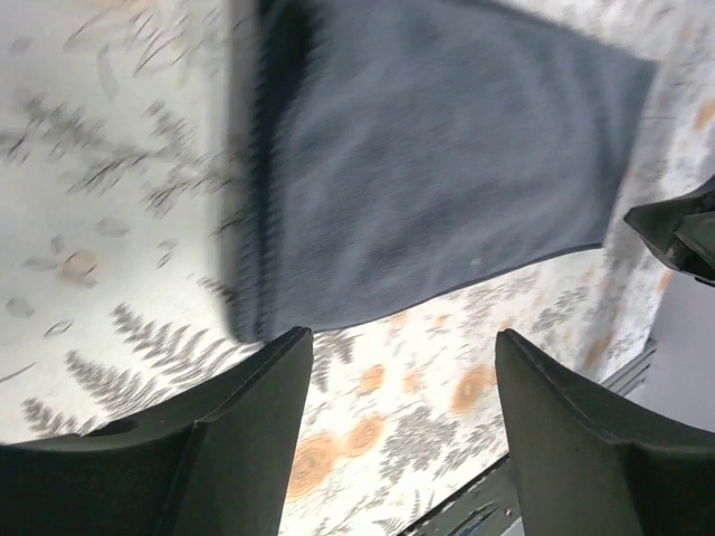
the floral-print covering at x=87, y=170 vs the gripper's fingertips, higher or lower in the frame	Higher.
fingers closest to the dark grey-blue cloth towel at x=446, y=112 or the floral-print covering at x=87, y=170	The floral-print covering.
